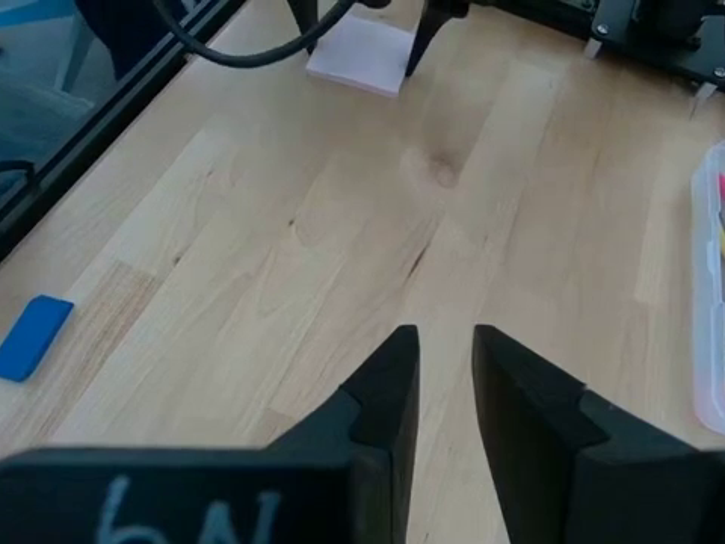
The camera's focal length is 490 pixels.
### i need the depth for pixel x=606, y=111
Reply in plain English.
Close to 0.399m.

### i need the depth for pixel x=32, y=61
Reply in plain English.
Close to 1.298m.

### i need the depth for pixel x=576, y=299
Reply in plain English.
Close to 0.315m.

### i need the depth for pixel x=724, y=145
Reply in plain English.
Close to 0.348m.

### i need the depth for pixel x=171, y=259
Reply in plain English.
Close to 0.316m.

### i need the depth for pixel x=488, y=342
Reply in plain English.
Close to 0.097m.

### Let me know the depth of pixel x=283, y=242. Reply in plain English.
It's roughly 0.325m from the lens.

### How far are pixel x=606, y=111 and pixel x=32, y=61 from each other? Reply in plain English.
About 1.443m apart.

